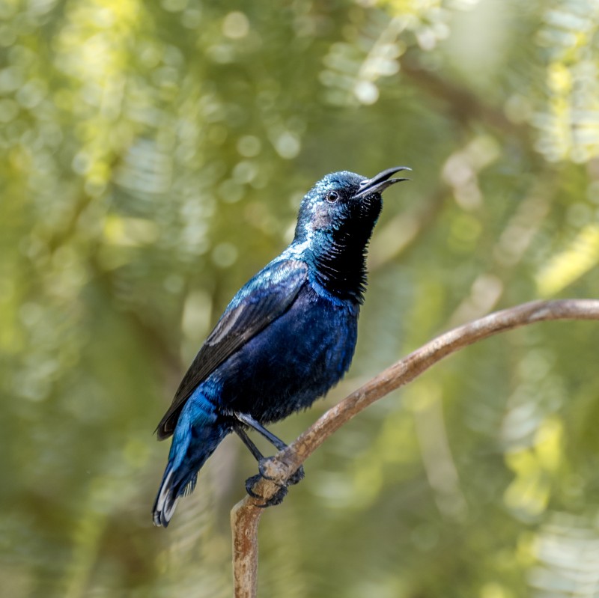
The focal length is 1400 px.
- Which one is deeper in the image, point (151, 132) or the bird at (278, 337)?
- point (151, 132)
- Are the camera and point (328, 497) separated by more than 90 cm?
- nope
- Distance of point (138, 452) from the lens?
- 39.7 cm
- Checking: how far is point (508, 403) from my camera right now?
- 40.3 cm
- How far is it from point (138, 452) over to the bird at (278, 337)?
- 10.6 cm
